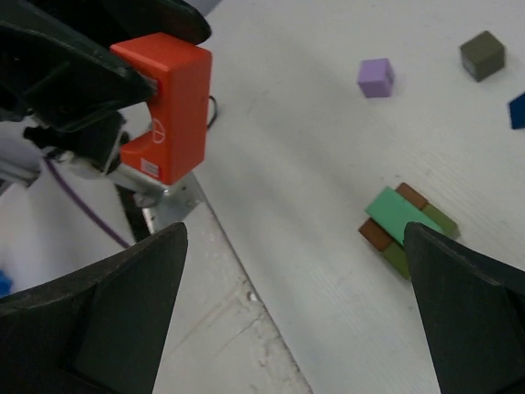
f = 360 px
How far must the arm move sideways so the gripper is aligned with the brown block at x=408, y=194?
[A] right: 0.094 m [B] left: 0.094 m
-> A
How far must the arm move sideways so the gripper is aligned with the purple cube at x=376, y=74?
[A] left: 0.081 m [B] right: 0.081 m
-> B
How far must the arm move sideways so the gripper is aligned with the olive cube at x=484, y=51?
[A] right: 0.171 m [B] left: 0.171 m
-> A
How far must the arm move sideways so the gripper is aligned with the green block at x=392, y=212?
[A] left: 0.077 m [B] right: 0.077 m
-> B
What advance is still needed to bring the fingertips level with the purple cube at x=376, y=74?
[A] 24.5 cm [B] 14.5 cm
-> A
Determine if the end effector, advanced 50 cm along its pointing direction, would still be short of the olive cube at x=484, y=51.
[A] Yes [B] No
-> B
